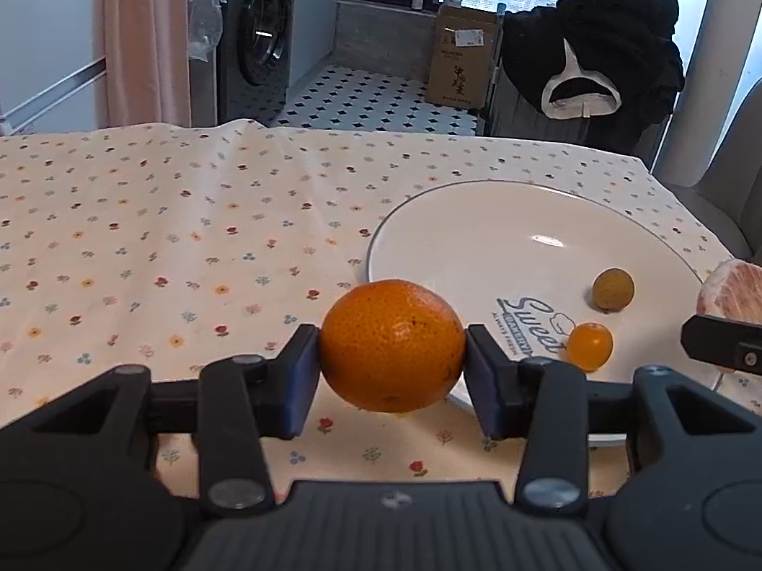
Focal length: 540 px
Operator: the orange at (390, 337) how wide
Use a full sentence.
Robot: A grasp on the orange at (390, 337) requires a jaw opening of about 3.8 cm.
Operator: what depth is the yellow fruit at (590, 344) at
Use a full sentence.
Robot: From the viewpoint of this photo, the yellow fruit at (590, 344) is 26.5 cm away.
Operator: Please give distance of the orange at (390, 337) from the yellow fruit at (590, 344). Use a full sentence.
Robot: A straight line from the orange at (390, 337) to the yellow fruit at (590, 344) would be 17.3 cm long.
